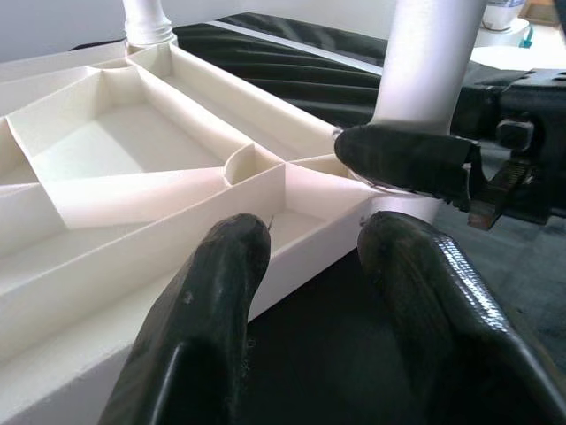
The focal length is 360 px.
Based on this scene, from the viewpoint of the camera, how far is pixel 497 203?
0.142 m

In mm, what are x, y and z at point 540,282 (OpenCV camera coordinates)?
(139, 39, 197)

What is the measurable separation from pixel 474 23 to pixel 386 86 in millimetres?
39

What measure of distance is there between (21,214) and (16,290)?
2.65 inches

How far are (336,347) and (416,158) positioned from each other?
3.61 inches

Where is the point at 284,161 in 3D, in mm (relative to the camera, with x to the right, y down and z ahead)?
(-2, -29, 202)

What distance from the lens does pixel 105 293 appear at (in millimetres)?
166

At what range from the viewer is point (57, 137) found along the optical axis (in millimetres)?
255

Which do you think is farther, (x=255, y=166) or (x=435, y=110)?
(x=255, y=166)

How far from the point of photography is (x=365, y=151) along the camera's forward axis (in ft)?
0.542

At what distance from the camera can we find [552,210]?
0.471 feet

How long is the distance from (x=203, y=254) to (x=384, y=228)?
4.3 centimetres

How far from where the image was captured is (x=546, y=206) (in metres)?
0.145

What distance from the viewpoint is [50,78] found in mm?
279

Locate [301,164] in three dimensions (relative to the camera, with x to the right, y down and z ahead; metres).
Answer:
(0.007, -0.027, 0.201)

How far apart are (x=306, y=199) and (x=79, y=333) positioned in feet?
0.421

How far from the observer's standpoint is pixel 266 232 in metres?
0.100

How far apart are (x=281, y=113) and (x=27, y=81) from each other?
0.649ft

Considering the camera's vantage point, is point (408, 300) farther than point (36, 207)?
No

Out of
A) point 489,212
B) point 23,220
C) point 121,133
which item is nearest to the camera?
point 489,212

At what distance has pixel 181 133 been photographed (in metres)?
0.268

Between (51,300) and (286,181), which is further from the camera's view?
(286,181)

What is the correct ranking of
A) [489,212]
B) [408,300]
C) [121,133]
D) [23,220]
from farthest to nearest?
1. [121,133]
2. [23,220]
3. [489,212]
4. [408,300]
